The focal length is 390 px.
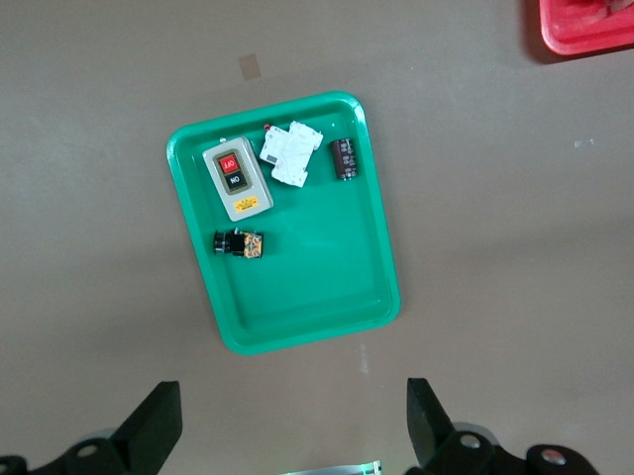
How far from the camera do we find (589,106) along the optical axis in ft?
1.721

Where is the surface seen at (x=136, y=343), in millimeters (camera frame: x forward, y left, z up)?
(581, 280, -156)

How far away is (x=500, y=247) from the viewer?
0.567m

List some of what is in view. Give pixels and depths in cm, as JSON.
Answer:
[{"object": "green tray", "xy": [347, 296], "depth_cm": 57.5}]

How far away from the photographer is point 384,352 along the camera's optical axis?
0.600m

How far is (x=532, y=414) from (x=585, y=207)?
35.0cm

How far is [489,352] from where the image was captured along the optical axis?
607 mm

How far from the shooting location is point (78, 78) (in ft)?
1.615

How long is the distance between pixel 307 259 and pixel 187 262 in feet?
0.569

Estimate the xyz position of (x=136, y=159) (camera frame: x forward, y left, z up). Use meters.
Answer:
(0.518, 0.250, 0.111)

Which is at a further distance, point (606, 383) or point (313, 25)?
point (606, 383)

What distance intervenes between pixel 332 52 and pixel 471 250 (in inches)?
13.34

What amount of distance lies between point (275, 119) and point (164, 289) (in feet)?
0.961

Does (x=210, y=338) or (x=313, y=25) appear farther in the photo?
(x=210, y=338)

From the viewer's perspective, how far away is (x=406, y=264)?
56.7 centimetres

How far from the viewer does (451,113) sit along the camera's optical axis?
1.703 feet

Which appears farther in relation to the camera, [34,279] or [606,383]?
[606,383]

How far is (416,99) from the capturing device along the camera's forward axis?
0.513 m
